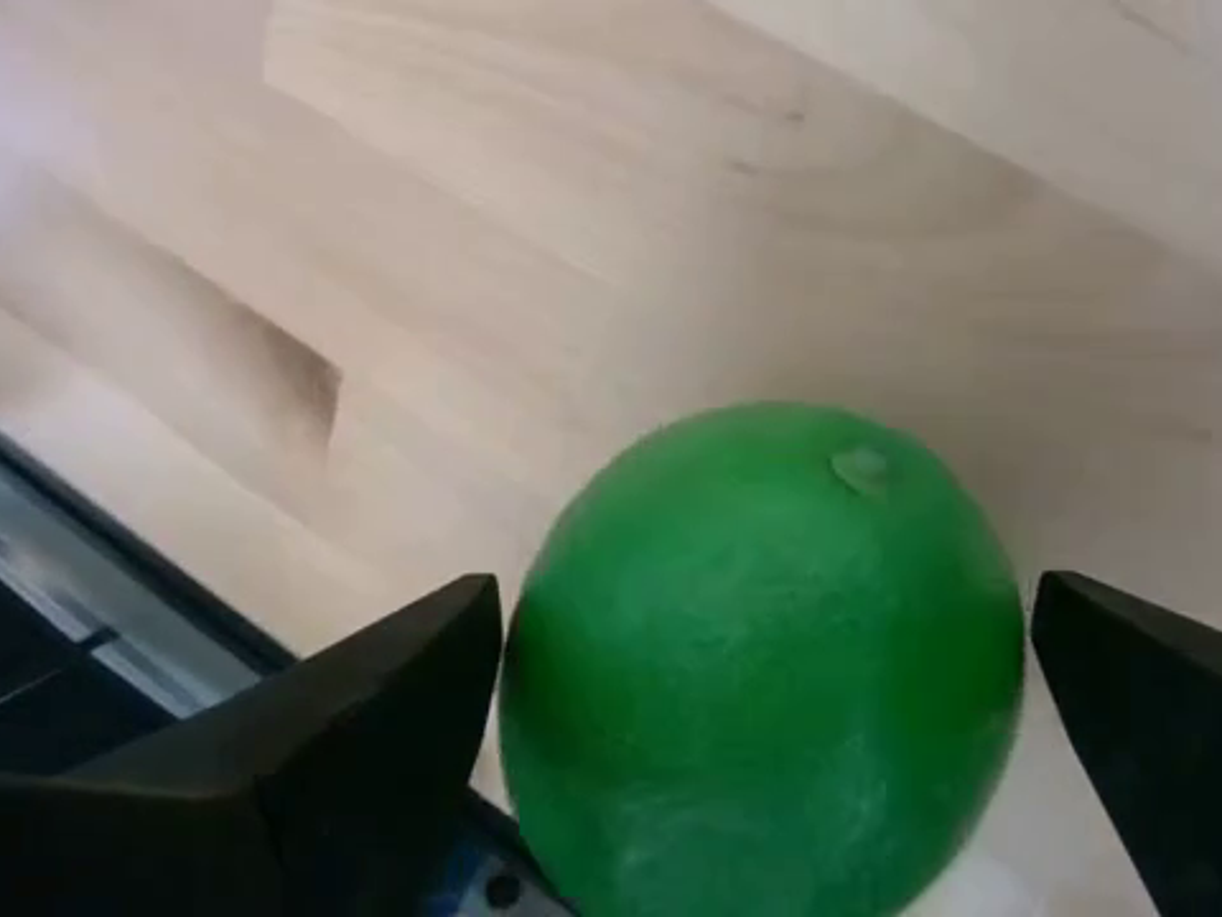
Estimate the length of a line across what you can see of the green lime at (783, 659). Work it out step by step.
Actual span ≈ 6.3 cm
Endpoints: (507, 659), (1022, 659)
Apparent span = 1022 - 507 = 515 px
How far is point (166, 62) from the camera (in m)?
0.163
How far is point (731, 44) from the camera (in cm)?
11.9
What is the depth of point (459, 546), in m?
0.182
